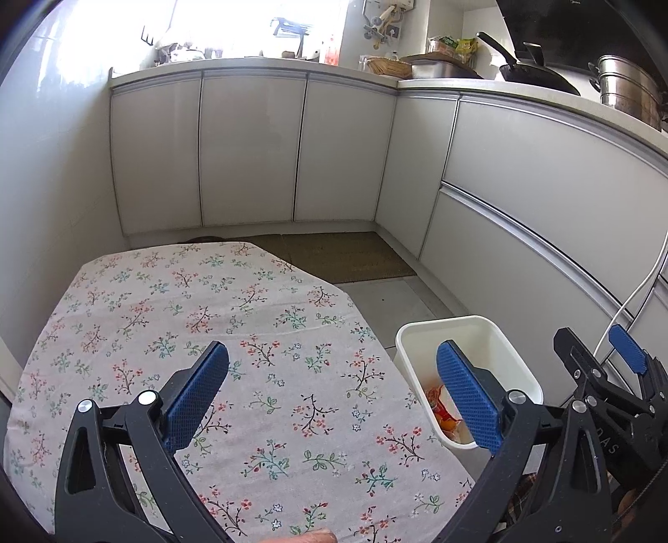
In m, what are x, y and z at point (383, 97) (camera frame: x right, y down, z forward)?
(0.215, -0.756, 0.903)

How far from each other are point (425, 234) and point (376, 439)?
0.800 metres

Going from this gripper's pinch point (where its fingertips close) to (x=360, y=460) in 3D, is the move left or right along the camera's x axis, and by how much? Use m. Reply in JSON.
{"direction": "right", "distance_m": 0.028}

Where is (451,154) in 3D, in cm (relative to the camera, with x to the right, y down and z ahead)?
(38.7, -39.0, 71.6)

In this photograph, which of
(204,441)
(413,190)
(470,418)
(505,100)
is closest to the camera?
(470,418)

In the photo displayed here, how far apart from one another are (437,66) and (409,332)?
942mm

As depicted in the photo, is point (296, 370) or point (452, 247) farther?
point (452, 247)

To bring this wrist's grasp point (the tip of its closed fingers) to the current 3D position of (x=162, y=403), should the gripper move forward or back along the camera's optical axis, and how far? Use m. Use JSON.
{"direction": "back", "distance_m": 0.069}

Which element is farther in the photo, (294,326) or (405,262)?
(405,262)

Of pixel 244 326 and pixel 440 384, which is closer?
pixel 244 326

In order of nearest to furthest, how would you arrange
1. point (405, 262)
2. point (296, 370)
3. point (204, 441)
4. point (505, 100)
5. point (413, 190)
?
point (204, 441) < point (296, 370) < point (505, 100) < point (413, 190) < point (405, 262)

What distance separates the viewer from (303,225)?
45.62 inches

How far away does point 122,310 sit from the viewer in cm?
31.5

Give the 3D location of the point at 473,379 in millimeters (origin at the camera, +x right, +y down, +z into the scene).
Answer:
(50, 38, 78)

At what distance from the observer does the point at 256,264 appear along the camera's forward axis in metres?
0.493

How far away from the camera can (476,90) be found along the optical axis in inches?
20.95

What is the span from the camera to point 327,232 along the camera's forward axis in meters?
1.232

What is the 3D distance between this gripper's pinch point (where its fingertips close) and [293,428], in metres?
0.179

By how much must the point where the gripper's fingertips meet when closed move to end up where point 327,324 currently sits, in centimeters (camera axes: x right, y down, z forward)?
(-1.0, 4.2, 25.5)

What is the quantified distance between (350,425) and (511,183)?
0.664 m

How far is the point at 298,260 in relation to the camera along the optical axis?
3.332 ft

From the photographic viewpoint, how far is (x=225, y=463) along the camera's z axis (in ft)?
0.630

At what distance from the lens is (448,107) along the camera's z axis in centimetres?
67.1

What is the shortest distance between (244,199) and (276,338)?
31.60 inches

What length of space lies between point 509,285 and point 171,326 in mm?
759

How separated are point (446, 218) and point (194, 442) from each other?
0.866 metres

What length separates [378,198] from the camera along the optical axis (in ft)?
3.914
